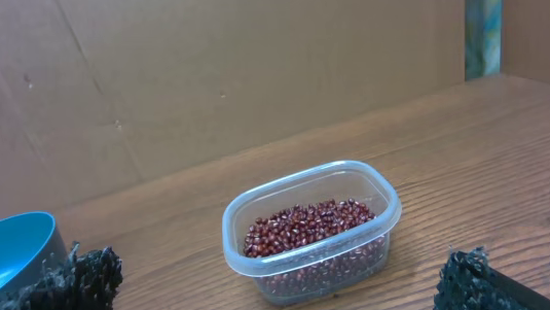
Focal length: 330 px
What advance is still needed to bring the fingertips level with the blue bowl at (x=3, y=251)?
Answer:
218mm
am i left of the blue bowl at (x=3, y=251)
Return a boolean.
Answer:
false
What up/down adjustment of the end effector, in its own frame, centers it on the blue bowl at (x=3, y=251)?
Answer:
down 193mm
